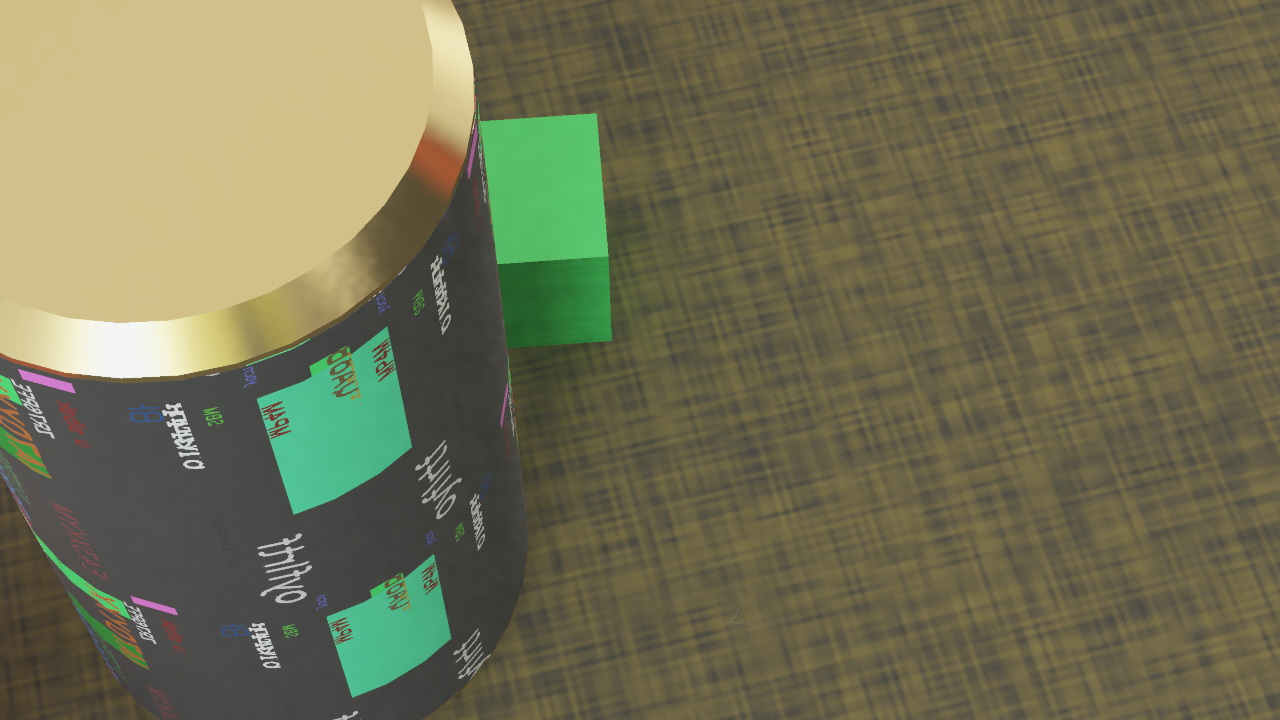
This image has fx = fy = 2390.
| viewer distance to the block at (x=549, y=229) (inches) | 13.9 |
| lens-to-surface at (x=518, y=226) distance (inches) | 14.0 |
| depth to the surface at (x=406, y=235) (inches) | 9.6 |
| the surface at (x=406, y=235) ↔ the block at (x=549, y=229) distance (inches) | 4.4 |
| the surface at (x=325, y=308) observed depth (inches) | 9.4 |
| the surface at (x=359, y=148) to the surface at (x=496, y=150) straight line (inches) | 4.6 |
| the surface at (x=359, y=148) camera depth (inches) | 9.7 |
